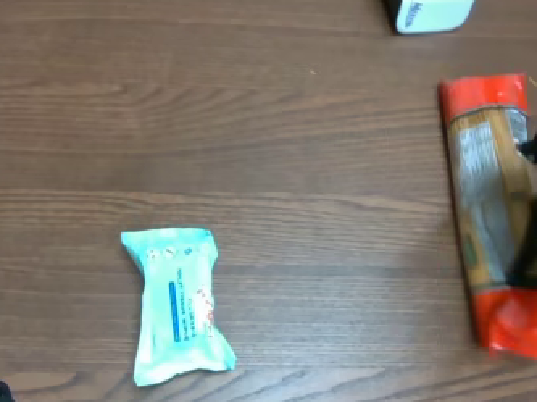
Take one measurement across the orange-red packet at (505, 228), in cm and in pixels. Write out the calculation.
Actual size ≈ 28.2 cm
Edge pixels: (472, 77), (535, 358)
Apparent size = √((535 - 472)² + (358 - 77)²) = 288 px
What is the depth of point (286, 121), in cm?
53.3
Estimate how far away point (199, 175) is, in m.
0.50
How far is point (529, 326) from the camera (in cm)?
43.8
